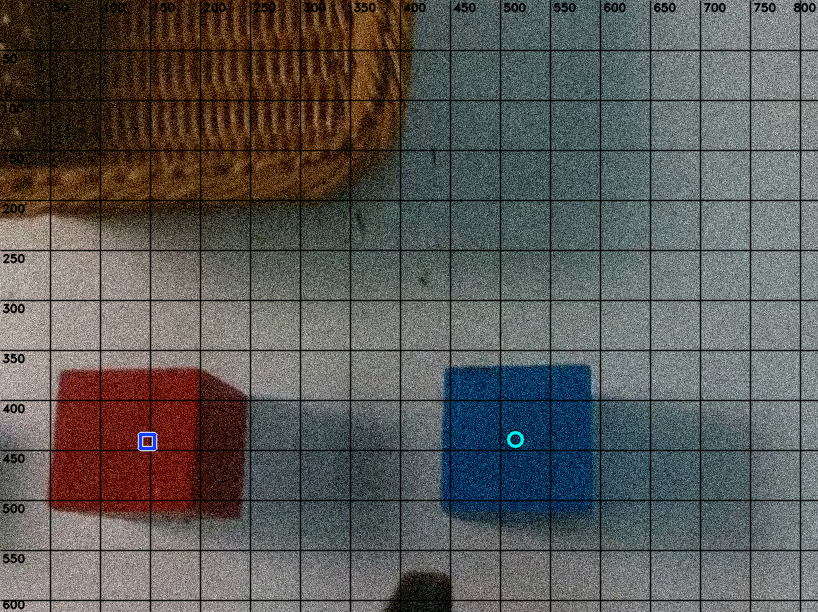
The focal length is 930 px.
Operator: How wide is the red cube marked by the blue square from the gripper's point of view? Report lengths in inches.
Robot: 2.6 inches
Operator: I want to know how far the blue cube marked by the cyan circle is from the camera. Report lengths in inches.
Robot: 11.9 inches
